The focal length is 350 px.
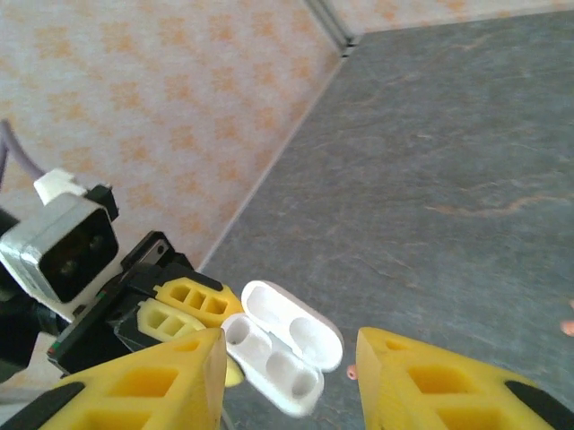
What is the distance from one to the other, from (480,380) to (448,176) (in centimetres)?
42.5

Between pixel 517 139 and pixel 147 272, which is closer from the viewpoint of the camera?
pixel 147 272

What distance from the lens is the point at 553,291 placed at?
31.9cm

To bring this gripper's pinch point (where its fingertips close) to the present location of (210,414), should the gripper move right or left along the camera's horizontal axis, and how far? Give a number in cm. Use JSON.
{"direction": "left", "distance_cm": 1.8}

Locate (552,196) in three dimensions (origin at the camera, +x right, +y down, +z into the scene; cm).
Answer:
(26.9, -1.6, 35.7)

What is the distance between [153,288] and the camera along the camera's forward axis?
20.3 cm

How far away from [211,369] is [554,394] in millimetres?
336

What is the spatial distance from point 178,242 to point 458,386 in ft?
2.470

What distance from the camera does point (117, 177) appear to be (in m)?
0.659

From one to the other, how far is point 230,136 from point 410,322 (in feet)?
1.746

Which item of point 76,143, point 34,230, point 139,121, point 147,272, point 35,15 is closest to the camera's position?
point 34,230

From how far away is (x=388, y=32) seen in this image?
0.685 meters

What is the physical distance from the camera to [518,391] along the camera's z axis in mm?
60

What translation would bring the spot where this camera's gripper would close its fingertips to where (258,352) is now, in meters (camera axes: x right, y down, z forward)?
(-0.016, 0.034, 0.078)

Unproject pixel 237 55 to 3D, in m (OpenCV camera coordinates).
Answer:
(-0.108, -0.316, 0.705)

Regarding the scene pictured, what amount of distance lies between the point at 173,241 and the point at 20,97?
0.367 metres

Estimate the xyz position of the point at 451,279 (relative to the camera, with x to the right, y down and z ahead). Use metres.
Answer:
(0.177, 0.075, 0.383)

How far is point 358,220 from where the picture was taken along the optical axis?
509 mm

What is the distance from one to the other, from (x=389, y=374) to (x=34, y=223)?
0.172 m

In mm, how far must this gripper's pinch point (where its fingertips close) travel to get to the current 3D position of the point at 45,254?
127

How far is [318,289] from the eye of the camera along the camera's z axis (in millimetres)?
496

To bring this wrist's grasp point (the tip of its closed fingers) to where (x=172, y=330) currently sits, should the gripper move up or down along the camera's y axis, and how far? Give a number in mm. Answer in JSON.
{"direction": "down", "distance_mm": 28}

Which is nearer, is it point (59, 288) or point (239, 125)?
point (59, 288)

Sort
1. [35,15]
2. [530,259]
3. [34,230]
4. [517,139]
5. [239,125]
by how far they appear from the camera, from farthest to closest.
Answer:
[239,125] > [35,15] > [517,139] > [530,259] > [34,230]

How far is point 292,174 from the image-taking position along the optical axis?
66.7cm

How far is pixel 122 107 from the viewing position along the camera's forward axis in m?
0.625

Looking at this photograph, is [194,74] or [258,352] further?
[194,74]
